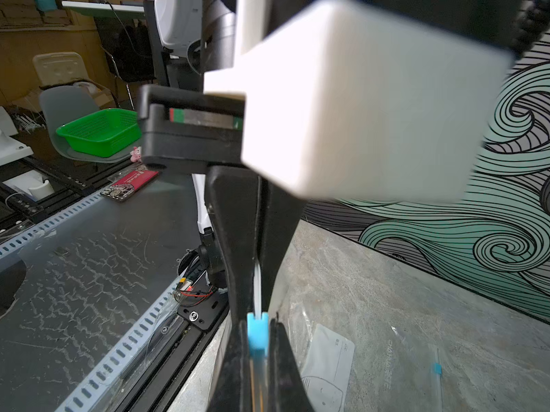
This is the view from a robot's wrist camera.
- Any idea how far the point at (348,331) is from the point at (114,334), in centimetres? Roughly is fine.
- They're about 42 centimetres apart.
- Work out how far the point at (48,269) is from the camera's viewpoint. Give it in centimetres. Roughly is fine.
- 45 centimetres.
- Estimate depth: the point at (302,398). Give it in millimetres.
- Roughly 62 millimetres.
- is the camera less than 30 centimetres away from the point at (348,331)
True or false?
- False.
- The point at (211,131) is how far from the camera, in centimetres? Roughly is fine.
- Somewhere near 9 centimetres.
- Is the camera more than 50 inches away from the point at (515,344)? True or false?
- False.
